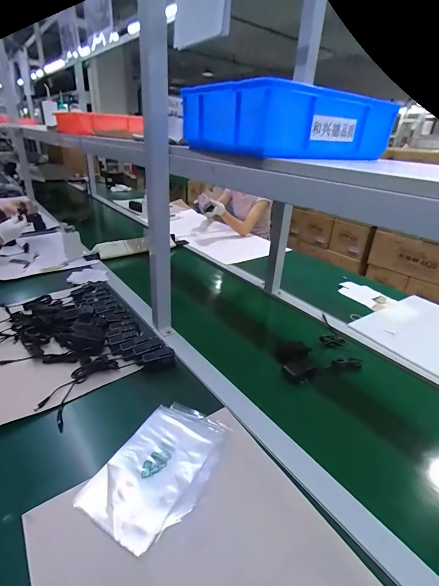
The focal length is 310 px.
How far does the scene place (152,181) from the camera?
720mm

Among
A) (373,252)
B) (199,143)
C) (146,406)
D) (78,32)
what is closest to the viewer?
(199,143)

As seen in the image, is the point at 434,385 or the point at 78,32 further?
the point at 78,32

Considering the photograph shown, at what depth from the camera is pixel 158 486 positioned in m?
0.482

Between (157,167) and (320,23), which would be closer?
(157,167)

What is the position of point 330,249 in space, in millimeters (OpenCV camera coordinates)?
(916, -356, 2557)

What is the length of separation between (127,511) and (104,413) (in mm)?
228

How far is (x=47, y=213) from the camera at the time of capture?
1840mm

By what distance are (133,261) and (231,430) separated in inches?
38.01

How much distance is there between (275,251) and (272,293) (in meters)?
0.145

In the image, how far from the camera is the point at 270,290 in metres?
1.090

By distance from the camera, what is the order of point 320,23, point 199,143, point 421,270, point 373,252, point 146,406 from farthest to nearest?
point 373,252, point 421,270, point 320,23, point 146,406, point 199,143

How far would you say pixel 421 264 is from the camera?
2.090 metres

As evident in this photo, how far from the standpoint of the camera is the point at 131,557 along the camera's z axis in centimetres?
40.0

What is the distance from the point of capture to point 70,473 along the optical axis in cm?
59.0

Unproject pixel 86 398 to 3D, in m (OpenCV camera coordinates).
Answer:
(-0.272, 0.216, 0.635)

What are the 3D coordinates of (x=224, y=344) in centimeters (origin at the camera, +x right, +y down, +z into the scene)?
(2.0, 18.9, 113.7)

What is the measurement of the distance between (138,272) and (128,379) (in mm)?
771

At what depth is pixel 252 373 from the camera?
3.816 feet

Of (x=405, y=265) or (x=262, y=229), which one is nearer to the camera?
(x=262, y=229)

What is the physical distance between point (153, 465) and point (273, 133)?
564 mm

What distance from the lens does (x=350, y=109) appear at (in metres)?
0.537
